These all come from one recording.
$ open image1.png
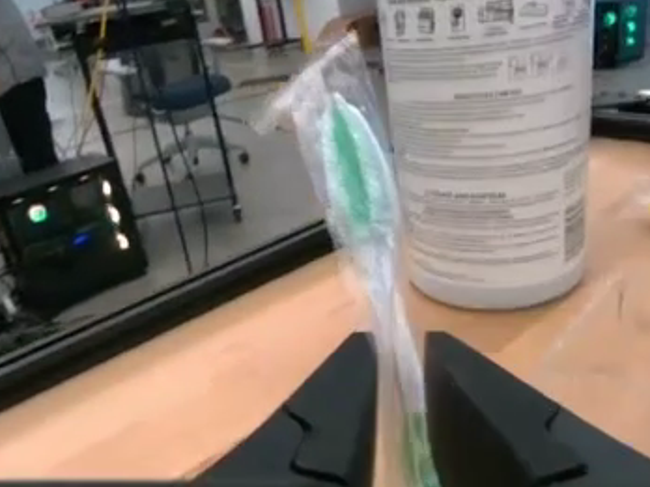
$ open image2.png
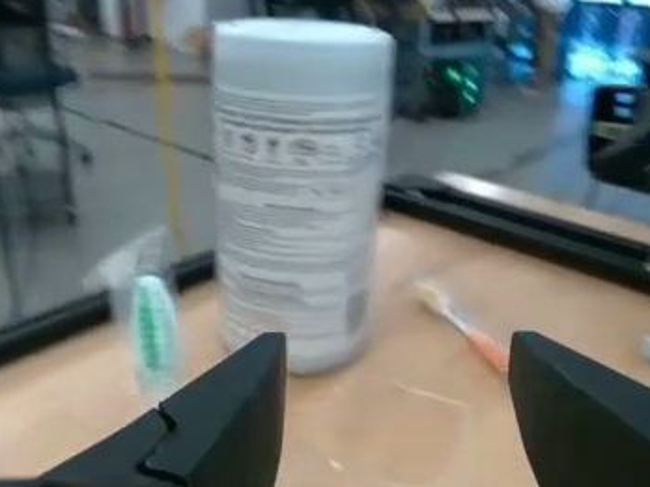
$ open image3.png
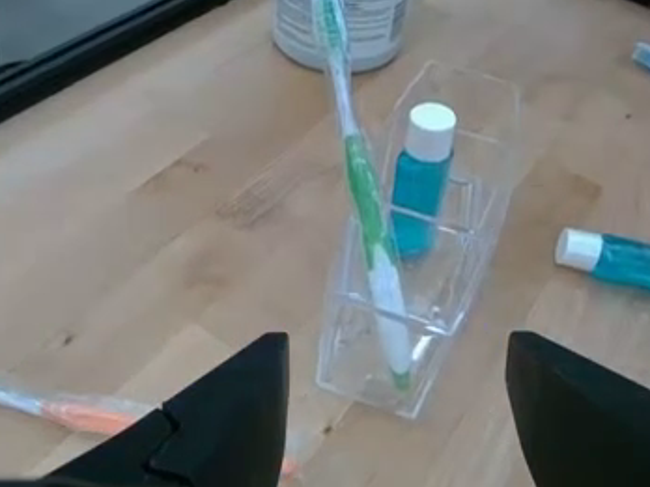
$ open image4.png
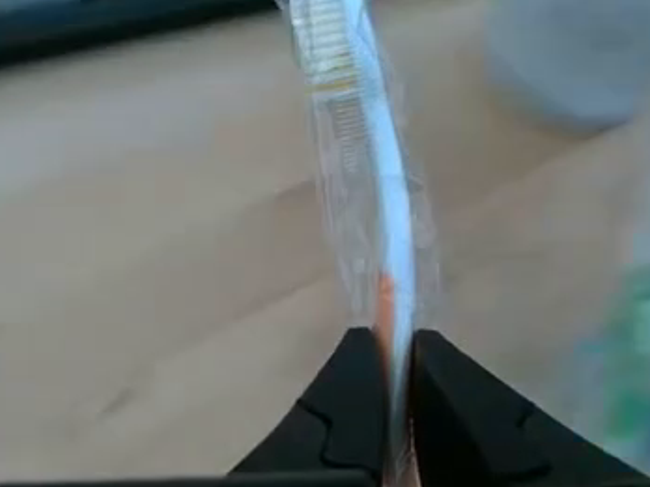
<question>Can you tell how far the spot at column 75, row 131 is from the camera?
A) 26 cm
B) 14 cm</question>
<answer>A)</answer>
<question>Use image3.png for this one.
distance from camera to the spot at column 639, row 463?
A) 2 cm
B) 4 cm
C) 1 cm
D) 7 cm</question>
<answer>D)</answer>
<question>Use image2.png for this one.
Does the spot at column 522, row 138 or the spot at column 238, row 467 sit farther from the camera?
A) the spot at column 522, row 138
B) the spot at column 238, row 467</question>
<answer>A)</answer>
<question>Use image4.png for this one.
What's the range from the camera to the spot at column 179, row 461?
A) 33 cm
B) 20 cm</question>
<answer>B)</answer>
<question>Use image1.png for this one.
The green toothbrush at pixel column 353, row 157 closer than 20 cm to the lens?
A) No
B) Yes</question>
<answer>B)</answer>
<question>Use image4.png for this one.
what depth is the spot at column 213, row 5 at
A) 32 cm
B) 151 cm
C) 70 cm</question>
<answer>A)</answer>
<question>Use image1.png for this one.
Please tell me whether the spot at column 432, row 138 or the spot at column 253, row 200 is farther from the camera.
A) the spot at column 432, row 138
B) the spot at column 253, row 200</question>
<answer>B)</answer>
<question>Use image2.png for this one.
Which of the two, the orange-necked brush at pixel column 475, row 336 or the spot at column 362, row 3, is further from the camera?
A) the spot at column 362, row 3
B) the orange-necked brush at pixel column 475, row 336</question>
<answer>A)</answer>
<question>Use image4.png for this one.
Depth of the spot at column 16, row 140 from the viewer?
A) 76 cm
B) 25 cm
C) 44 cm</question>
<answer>B)</answer>
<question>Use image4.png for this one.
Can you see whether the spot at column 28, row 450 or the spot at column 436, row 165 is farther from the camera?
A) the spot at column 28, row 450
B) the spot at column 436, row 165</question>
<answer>B)</answer>
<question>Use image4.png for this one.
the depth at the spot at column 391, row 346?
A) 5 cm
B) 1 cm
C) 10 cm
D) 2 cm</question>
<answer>C)</answer>
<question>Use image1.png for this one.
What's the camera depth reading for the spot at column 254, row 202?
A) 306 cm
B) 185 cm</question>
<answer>A)</answer>
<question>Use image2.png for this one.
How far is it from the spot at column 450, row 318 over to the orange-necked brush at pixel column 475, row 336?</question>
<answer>3 cm.</answer>
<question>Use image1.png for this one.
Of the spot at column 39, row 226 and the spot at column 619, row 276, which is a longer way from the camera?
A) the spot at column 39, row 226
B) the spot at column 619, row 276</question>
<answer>A)</answer>
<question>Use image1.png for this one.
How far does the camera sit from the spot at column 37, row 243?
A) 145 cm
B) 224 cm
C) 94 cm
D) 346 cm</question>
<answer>B)</answer>
